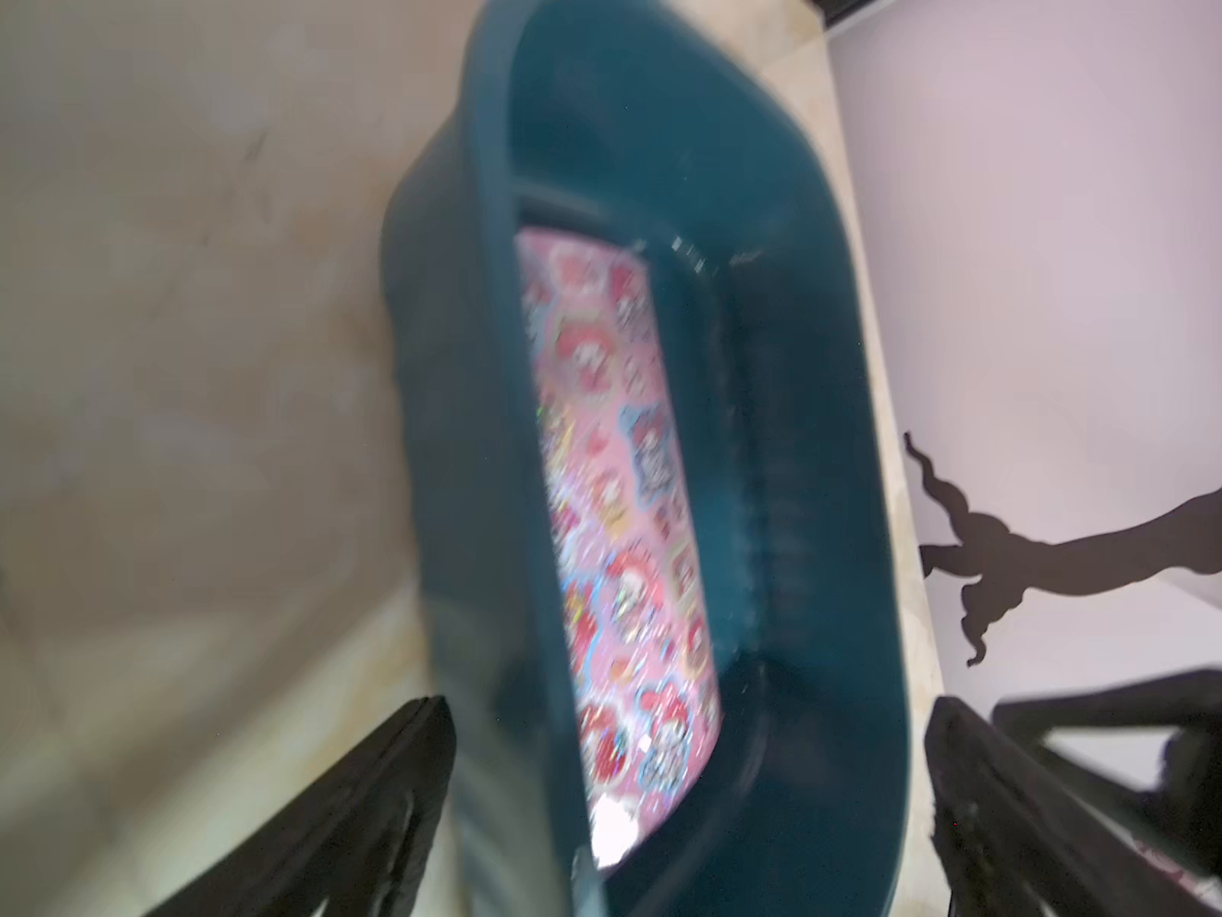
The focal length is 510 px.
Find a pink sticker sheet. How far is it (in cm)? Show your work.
Pixel: (638, 641)
Endpoints: (587, 238), (661, 821)
Apparent size = sqrt((661 - 587)^2 + (821 - 238)^2) = 588 px
True size: about 17.8 cm
Depth = focal length * true size / apparent size = 510 * 17.8 / 588 = 15.4 cm
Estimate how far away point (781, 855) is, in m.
0.181
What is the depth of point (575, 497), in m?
0.149
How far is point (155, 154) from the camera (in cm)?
9.2
